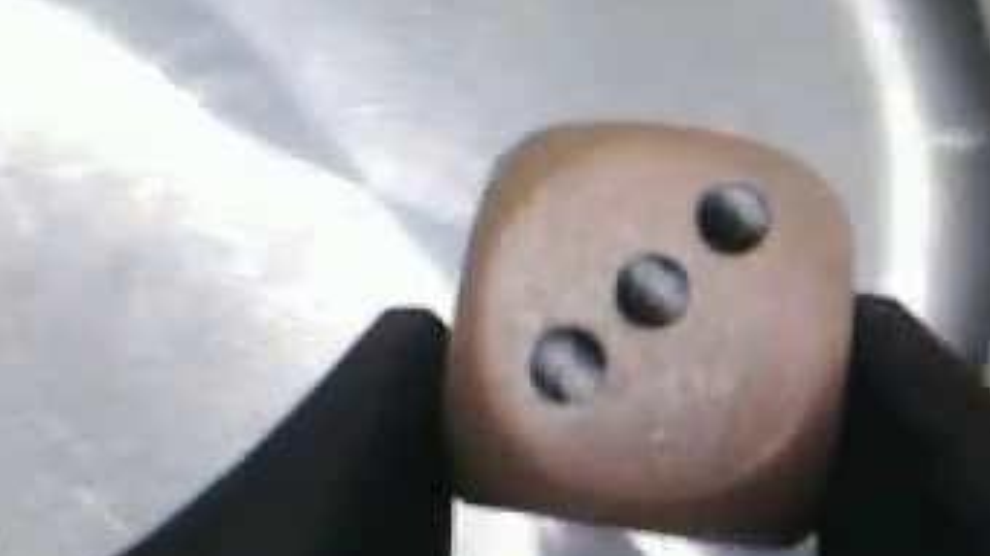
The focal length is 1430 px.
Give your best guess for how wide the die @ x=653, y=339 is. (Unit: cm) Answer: Maybe 2.9 cm.
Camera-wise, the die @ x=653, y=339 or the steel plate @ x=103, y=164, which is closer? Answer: The die is closer to the camera.
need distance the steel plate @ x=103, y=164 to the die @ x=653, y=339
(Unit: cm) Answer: Just about 20.9 cm.
